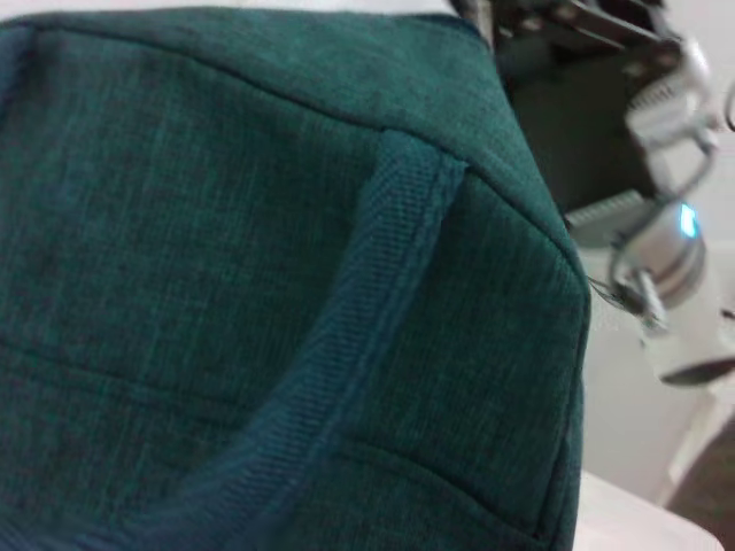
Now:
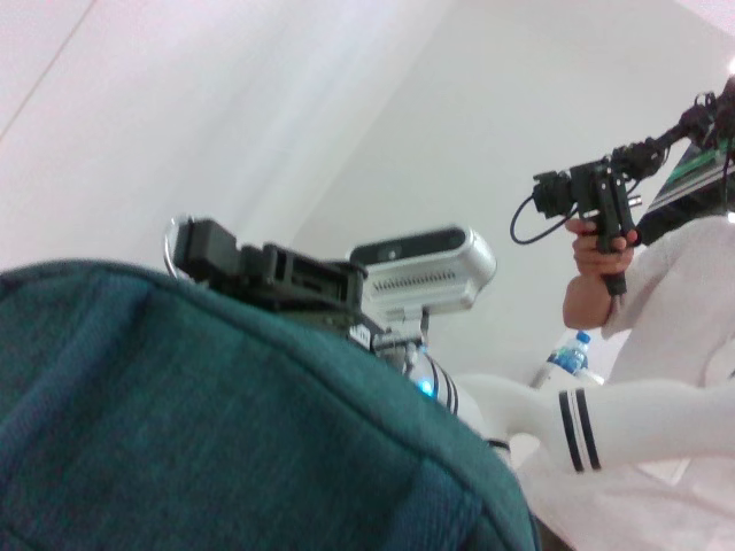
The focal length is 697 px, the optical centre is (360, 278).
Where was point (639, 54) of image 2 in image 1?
out of view
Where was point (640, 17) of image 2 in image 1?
out of view
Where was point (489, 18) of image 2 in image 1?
out of view
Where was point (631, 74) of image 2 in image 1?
out of view
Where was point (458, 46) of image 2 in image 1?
out of view
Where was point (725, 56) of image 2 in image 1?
out of view
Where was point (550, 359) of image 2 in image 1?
out of view
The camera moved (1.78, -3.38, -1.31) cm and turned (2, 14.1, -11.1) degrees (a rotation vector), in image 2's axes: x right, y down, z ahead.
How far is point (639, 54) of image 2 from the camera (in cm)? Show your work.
Match in image 1: out of view, so can't triangulate
Depth ≈ 162.8 cm
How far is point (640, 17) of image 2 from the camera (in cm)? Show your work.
Match in image 1: out of view, so can't triangulate
Depth ≈ 163.2 cm
